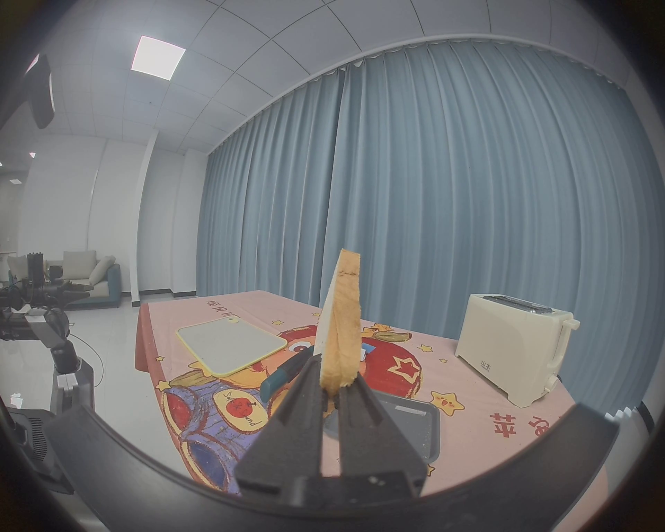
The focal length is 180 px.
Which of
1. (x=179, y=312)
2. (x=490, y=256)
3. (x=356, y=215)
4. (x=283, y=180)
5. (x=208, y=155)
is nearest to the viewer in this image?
(x=179, y=312)

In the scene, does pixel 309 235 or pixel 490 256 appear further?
pixel 309 235

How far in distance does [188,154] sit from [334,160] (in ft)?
11.385

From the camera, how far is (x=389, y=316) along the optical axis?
41.36 inches

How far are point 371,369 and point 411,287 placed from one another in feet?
2.440

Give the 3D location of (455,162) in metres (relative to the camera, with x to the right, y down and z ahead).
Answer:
(0.697, -0.584, 0.809)

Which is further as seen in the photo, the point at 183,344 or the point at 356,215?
the point at 356,215

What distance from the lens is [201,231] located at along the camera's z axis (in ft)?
9.187

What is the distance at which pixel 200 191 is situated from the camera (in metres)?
2.908

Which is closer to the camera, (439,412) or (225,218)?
(439,412)

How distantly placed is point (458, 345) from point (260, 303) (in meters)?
0.691

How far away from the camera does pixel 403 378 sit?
0.297 meters

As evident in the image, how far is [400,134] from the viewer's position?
977 millimetres

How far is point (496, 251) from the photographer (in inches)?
28.27

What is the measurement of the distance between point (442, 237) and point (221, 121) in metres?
3.268

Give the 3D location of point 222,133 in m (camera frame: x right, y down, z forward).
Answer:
(-1.853, -2.241, 2.325)

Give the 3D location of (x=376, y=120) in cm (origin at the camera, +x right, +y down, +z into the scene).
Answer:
(32.2, -106.0, 106.3)

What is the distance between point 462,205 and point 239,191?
229.9 cm

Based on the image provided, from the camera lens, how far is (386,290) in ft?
3.434

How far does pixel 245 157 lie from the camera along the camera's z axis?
1.997 metres

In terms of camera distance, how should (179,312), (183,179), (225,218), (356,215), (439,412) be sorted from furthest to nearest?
(183,179)
(225,218)
(356,215)
(179,312)
(439,412)

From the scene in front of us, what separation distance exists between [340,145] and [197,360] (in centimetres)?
145.4

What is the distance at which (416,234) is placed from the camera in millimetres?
948
